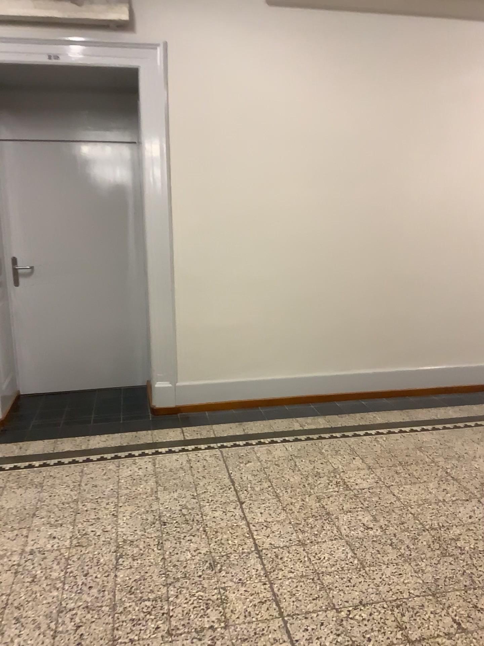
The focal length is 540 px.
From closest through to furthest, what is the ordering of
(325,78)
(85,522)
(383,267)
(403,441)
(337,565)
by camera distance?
1. (337,565)
2. (85,522)
3. (403,441)
4. (325,78)
5. (383,267)

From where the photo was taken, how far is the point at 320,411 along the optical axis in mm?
3918

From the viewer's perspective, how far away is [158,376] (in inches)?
153

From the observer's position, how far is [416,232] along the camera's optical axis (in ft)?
13.4

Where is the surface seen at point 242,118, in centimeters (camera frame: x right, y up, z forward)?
(1, 135, 366)

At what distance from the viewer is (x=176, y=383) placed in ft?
12.8

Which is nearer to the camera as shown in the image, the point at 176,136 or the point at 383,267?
the point at 176,136

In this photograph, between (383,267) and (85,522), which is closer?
(85,522)

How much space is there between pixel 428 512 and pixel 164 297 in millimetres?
2155

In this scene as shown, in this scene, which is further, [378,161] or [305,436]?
[378,161]

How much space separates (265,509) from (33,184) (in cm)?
295

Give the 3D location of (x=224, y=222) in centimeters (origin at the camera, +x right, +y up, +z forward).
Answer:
(-12, 66, 379)

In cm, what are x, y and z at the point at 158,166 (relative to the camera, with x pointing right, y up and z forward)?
(-55, 101, 362)

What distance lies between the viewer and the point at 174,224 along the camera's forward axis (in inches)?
146

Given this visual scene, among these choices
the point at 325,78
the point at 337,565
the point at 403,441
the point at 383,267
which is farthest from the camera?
the point at 383,267

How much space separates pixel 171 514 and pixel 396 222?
268cm

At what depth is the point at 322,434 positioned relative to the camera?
139 inches

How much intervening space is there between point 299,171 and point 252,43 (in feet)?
2.95

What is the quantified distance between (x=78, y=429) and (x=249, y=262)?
165 cm

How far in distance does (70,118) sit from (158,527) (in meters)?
3.02

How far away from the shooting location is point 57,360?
437cm

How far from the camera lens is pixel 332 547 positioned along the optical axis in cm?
235

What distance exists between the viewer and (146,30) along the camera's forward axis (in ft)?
11.3
